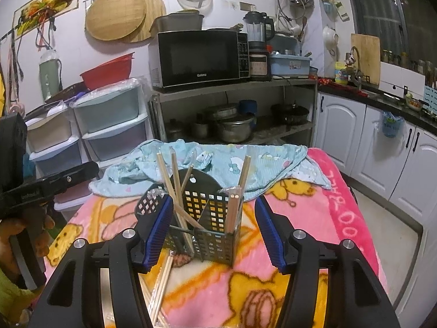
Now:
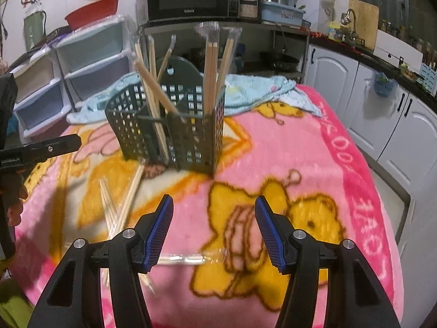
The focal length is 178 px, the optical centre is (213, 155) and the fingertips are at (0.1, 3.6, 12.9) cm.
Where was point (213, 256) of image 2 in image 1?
out of view
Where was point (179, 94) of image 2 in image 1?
[201, 199]
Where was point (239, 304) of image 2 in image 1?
out of view
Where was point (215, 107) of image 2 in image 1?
[236, 227]
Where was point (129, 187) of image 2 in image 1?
[161, 275]
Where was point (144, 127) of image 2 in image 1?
[173, 232]
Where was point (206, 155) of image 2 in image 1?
[227, 253]
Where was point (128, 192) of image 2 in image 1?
[160, 279]
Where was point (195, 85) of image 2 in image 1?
[216, 194]
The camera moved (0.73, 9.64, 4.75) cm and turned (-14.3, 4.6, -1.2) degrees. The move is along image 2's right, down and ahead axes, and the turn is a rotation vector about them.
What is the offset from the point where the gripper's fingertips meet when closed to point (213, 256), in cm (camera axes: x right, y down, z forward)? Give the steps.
Match in image 1: out of view, so can't triangulate
Estimated depth ≈ 18.5 cm
Right of the camera ≈ 0.0 cm
Down from the camera ≈ 11.9 cm
Offset = (right, down, depth) - fingertips = (0.0, 11.9, 18.5) - (0.1, 3.6, 12.9) = (-0.1, 8.3, 5.6) cm
Between the fingers? no
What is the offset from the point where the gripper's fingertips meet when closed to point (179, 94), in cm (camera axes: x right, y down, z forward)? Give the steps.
Match in image 1: (201, 199)
Lens distortion: too large to triangulate
Estimated depth ≈ 27.0 cm
Right of the camera ≈ -5.5 cm
Down from the camera ≈ -9.8 cm
Offset = (right, down, depth) - fingertips = (-5.5, -9.8, 27.0) - (0.1, 3.6, 12.9) = (-5.6, -13.4, 14.1) cm
Between the fingers? no
